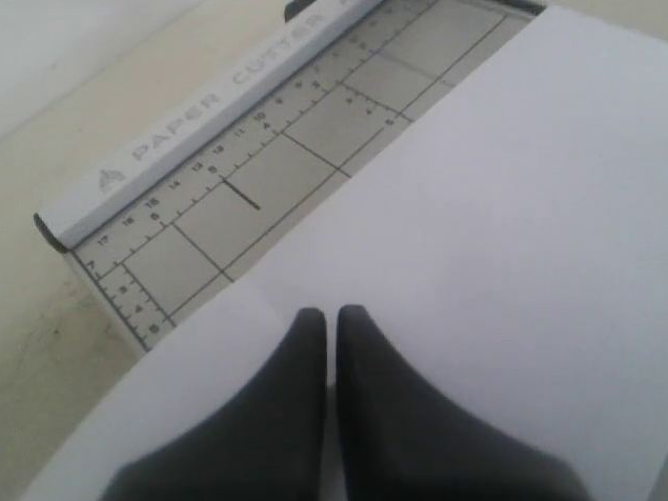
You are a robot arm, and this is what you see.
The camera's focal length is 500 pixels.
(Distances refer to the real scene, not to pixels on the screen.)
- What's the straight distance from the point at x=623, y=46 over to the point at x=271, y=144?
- The distance is about 12.2 centimeters.
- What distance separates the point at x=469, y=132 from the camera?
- Depth: 16.1 centimeters.
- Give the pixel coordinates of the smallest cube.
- No smallest cube in view, so I can't say.
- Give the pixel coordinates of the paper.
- x=501, y=207
